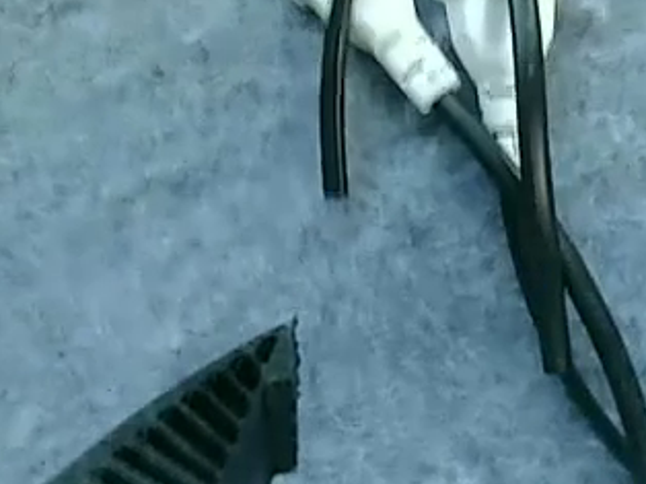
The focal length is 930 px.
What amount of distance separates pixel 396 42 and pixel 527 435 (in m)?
0.076

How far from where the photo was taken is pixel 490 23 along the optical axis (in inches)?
6.64

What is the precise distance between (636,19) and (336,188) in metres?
0.063

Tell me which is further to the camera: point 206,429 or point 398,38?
point 398,38

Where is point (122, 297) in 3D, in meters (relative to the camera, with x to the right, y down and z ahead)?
(-0.040, 0.011, 0.184)

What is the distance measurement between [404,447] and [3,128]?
0.337ft

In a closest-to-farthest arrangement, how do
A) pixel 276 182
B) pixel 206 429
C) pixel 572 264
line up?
pixel 206 429
pixel 572 264
pixel 276 182

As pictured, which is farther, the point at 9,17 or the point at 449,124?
the point at 9,17

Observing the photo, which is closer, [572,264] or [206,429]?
[206,429]

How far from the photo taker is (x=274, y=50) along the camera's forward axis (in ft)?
0.594

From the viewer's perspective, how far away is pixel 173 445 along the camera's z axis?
0.345 feet

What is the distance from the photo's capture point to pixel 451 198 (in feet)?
0.568

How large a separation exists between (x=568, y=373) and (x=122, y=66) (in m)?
0.105

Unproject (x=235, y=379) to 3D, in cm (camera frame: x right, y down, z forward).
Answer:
(-1.1, 1.7, 11.7)

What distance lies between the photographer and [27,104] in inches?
7.49

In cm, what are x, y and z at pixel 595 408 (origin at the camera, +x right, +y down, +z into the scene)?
(4.8, 3.0, 16.5)

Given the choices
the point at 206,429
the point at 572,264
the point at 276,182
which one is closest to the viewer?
the point at 206,429

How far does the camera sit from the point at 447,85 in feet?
0.553

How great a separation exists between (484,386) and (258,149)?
0.062 m

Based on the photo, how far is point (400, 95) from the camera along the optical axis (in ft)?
0.578

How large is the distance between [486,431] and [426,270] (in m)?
0.031

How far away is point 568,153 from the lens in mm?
169

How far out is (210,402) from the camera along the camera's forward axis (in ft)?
0.369
